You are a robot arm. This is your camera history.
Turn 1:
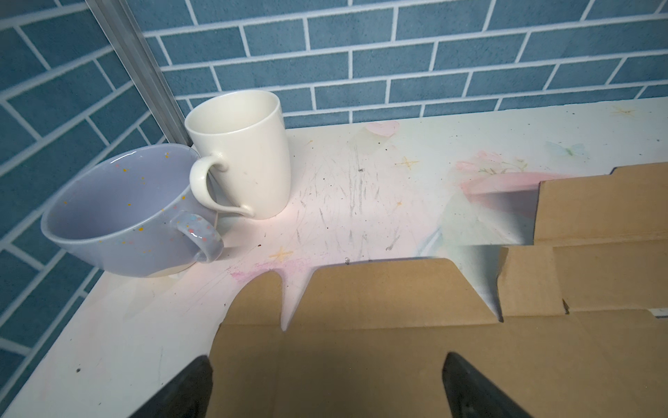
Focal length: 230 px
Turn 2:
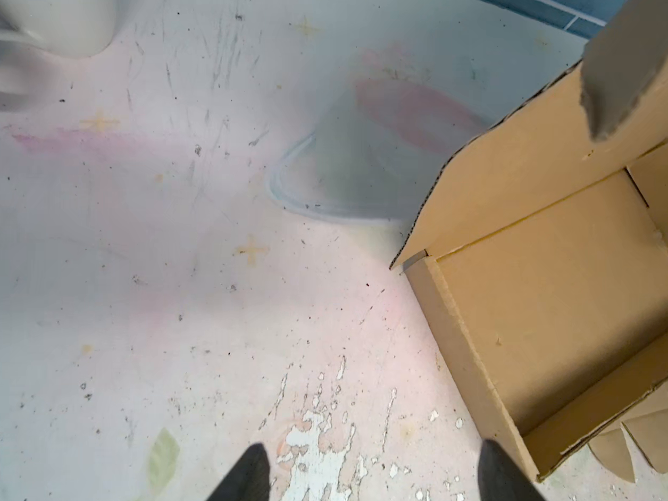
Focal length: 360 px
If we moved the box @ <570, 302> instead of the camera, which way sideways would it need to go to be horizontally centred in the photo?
Left.
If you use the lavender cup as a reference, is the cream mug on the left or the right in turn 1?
Right.
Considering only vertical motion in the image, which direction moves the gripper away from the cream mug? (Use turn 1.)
Down.
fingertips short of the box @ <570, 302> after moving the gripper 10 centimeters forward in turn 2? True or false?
True.
